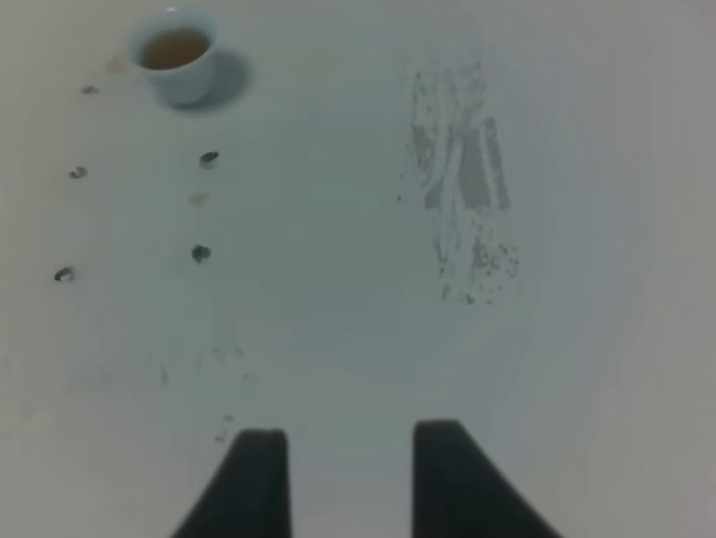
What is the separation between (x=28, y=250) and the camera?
1.609 ft

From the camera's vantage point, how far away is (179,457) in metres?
0.402

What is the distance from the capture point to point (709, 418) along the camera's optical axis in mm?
383

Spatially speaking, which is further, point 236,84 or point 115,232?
point 236,84

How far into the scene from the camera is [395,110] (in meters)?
0.521

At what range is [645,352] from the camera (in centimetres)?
40.6

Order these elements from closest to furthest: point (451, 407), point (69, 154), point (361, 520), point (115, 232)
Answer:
1. point (361, 520)
2. point (451, 407)
3. point (115, 232)
4. point (69, 154)

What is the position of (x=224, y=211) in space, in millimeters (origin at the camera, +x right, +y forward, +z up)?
(-72, 490, 31)

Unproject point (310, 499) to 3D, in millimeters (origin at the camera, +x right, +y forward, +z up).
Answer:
(-20, 383, -95)

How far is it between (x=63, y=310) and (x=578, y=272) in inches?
10.01

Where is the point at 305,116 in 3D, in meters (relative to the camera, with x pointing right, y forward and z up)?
(-0.030, 0.528, 0.088)

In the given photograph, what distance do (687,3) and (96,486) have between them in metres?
0.418

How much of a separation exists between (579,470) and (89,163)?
320 mm

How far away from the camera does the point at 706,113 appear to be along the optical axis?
488mm

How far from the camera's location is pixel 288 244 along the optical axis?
469 mm

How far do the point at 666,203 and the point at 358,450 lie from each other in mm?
194

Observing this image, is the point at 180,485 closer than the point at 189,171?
Yes

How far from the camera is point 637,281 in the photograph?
1.408ft

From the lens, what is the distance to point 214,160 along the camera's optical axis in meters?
0.515

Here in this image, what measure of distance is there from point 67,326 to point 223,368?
0.289 ft

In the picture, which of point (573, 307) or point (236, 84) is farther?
point (236, 84)

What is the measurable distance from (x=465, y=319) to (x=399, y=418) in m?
0.059

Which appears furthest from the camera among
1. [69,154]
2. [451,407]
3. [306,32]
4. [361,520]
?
[306,32]
